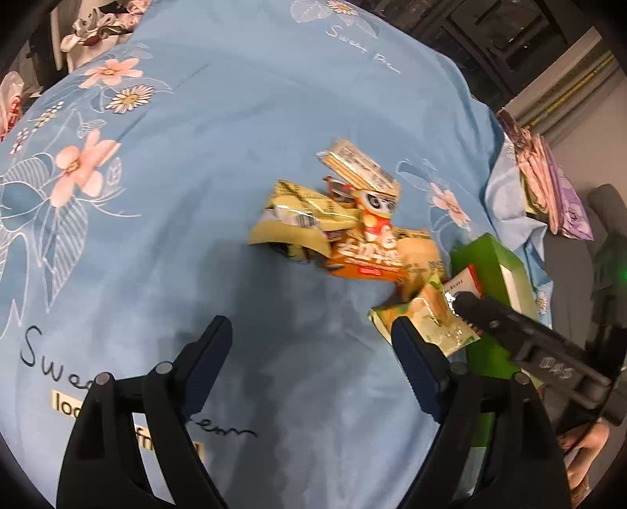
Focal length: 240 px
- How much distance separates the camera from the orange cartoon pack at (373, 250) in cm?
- 18.4 centimetres
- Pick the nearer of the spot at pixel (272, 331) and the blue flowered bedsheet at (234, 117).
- The spot at pixel (272, 331)
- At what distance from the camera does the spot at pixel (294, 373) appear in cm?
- 15.1 centimetres
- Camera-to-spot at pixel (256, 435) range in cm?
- 11.8 centimetres
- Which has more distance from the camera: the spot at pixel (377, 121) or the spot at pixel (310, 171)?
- The spot at pixel (377, 121)
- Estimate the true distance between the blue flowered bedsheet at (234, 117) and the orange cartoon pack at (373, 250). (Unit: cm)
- 21.0 centimetres
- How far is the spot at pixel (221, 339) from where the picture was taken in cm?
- 9.1 centimetres
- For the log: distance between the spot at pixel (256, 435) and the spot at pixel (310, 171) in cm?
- 24.4 centimetres
